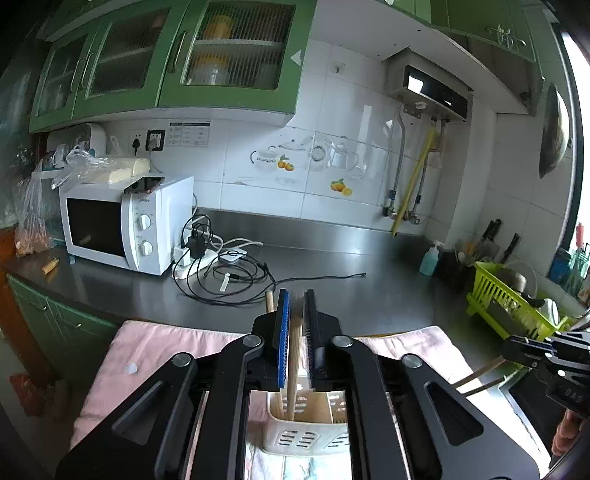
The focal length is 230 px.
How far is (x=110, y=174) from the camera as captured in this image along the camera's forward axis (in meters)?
0.47

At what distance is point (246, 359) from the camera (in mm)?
71

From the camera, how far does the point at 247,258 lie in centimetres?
77.8

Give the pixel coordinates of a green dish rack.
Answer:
(505, 307)

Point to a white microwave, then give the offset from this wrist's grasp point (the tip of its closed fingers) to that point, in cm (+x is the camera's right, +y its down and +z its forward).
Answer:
[122, 225], offset (-45.7, -6.8, 33.4)

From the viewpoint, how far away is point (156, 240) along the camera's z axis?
513mm

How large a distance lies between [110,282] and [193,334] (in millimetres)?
337

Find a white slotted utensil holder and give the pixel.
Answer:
[295,439]

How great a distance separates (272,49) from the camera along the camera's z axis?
1.454 feet

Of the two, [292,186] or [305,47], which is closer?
[305,47]

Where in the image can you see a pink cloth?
(166, 343)

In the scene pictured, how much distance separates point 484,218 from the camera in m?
0.84

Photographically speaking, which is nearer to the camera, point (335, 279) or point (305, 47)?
point (305, 47)

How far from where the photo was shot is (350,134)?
82.9 cm

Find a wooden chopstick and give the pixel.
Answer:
[294, 362]

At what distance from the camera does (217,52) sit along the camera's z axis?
0.46 meters

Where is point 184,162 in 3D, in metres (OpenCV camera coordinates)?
(-0.441, -0.298, 0.779)

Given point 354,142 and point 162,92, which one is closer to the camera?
point 162,92

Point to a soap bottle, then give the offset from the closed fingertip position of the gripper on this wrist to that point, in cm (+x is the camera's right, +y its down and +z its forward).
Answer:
(430,259), offset (59.1, 5.6, 75.6)

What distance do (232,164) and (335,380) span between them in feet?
2.82

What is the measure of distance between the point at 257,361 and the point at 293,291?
58.2cm

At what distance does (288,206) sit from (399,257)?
1.984 feet

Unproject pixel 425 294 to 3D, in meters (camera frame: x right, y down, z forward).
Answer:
(0.479, 0.210, 0.736)
